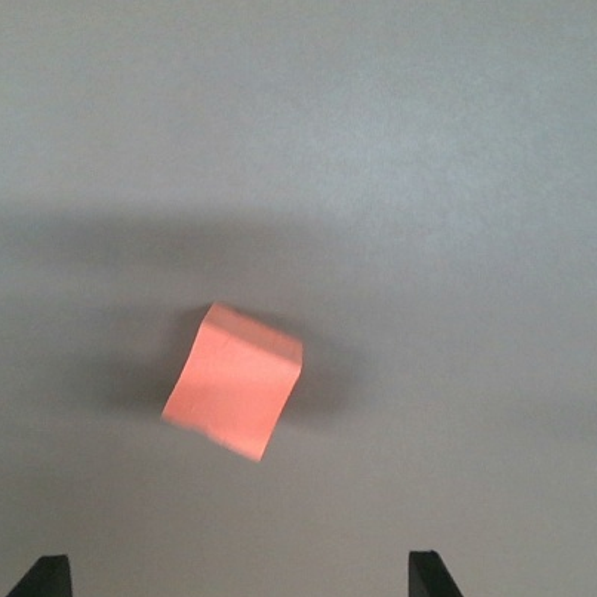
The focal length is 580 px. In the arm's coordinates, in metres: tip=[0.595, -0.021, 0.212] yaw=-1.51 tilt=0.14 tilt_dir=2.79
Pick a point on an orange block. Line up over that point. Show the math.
Orange block: pixel (243, 365)
Where the gripper would land: (273, 393)
Offset right in the picture ≈ -0.016 m
Offset up in the picture ≈ 0.016 m
Picture right, in the arm's axes = (cos(yaw), sin(yaw)) = (cos(-1.51), sin(-1.51)) = (0.061, -0.998)
Picture up, in the arm's axes = (-sin(yaw), cos(yaw)) = (0.998, 0.061)
Move = offset right × picture right + offset up × picture up = -0.016 × (0.061, -0.998) + 0.016 × (0.998, 0.061) = (0.015, 0.017) m
New position = tip + move = (0.595, -0.021) + (0.015, 0.017) = (0.610, -0.004) m
Distance to move = √(0.015² + 0.017²) = 0.023 m
Lined up to begin with (within 0.02 m)? 0.023 ≥ 0.02, so no
